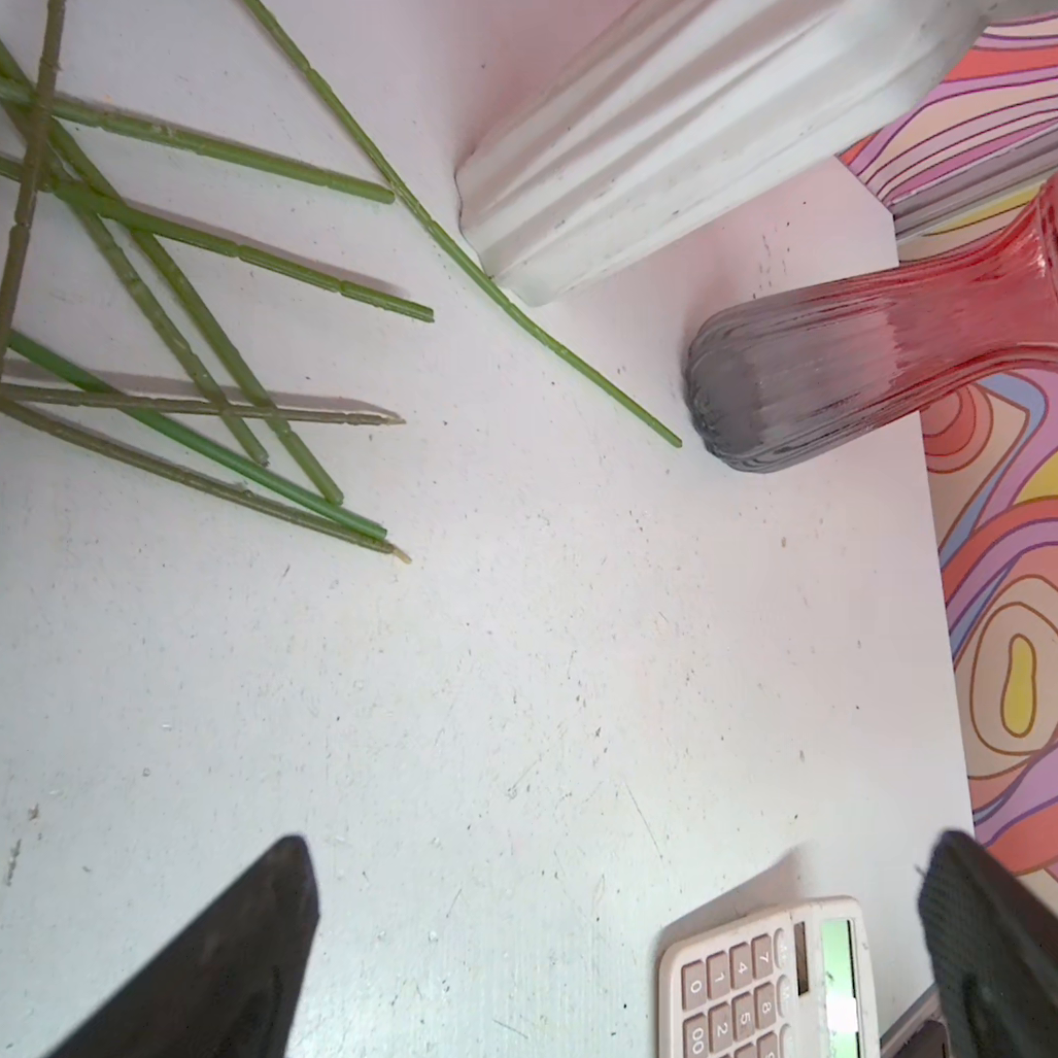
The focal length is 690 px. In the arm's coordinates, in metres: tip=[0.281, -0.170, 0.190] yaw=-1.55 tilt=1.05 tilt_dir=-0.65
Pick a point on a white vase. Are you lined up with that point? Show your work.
White vase: at (796, 37)
Going straight down, the gripper lands at: (177, 787)
Offset right in the picture ≈ 0.086 m
Offset up in the picture ≈ 0.207 m
Picture right, in the arm's axes = (cos(yaw), sin(yaw)) = (cos(-1.55), sin(-1.55)) = (0.021, -1.000)
Picture up, in the arm's axes = (-sin(yaw), cos(yaw)) = (1.000, 0.021)
Move = offset right * picture right + offset up * picture up = 0.086 * (0.021, -1.000) + 0.207 * (1.000, 0.021) = (0.209, -0.082) m
Goal = tip + move = (0.281, -0.170) + (0.209, -0.082) = (0.490, -0.252) m
Length of the move = sqrt(0.209^2 + (-0.082)^2) = 0.225 m
Lined up (within 0.02 m)? 0.225 >= 0.02, so no
